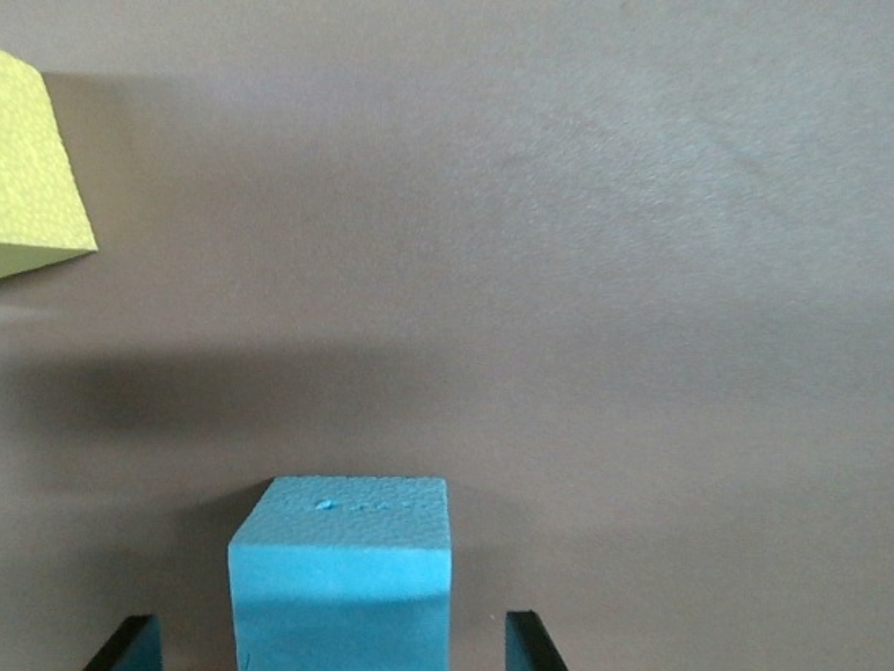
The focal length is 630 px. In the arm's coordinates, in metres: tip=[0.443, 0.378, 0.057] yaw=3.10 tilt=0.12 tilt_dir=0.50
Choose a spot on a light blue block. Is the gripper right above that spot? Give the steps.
Light blue block: pixel (343, 613)
Where the gripper would land: (335, 619)
Offset right in the picture ≈ 0.003 m
Offset up in the picture ≈ 0.002 m
Picture right, in the arm's axes = (cos(yaw), sin(yaw)) = (cos(3.10), sin(3.10)) = (-0.999, 0.042)
Picture up, in the arm's axes = (-sin(yaw), cos(yaw)) = (-0.042, -0.999)
Move = offset right · picture right + offset up · picture up = 0.003 · (-0.999, 0.042) + 0.002 · (-0.042, -0.999) = (-0.003, -0.002) m
New position = tip + move = (0.443, 0.378) + (-0.003, -0.002) = (0.440, 0.376) m
Distance to move = √((-0.003)² + (-0.002)²) = 0.004 m
Lined up (within 0.02 m)? 0.004 < 0.02, so yes
